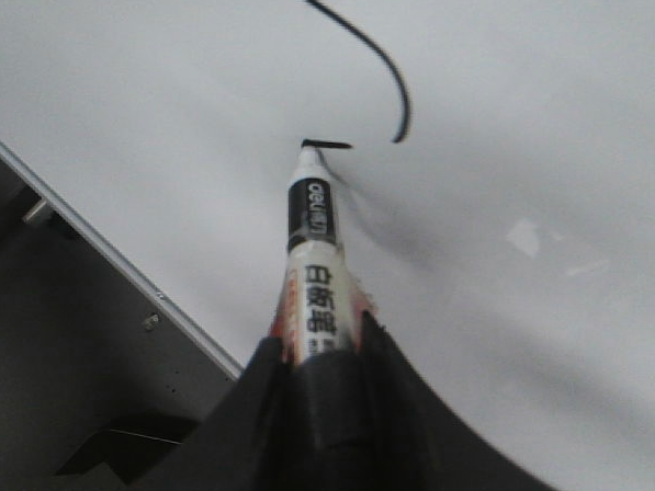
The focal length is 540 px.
Prompt: Which is at a greater distance from the camera, the thin metal edge strip at [120, 262] or the spot at [316, 385]?
Response: I think the thin metal edge strip at [120, 262].

Prompt: Which is at a greater distance from the camera, the spot at [595, 329] or the spot at [480, 7]?
Response: I think the spot at [595, 329].

Prompt: Which is at a greater distance from the camera, the spot at [256, 267] or the spot at [308, 182]?
Response: I think the spot at [256, 267].

Prompt: Which is at a greater distance from the camera, the spot at [236, 445] or the spot at [85, 334]?
Response: I think the spot at [85, 334].

Prompt: Distance between the thin metal edge strip at [120, 262] and the spot at [85, 334] please
Roughly is fine.
Response: Best guess: 86 cm.

